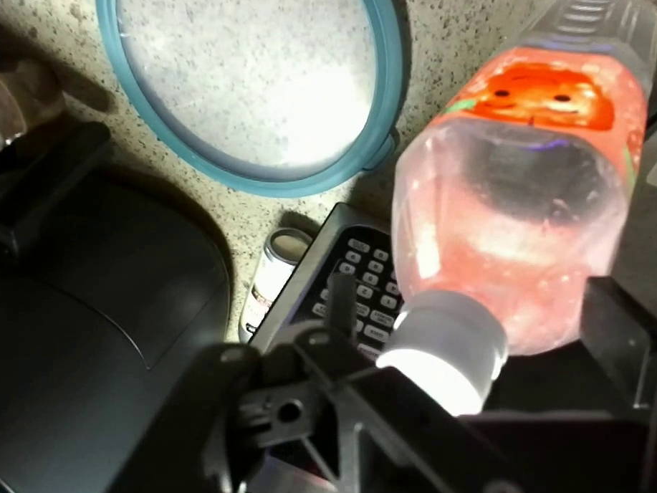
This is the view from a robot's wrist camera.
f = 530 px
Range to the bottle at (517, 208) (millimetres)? 166 mm
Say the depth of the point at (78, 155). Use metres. 0.467 m
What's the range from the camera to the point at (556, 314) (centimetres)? 16.7 cm
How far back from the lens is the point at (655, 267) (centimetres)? 42.4 cm
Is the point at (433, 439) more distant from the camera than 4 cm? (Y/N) Y
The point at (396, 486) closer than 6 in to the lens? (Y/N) Y
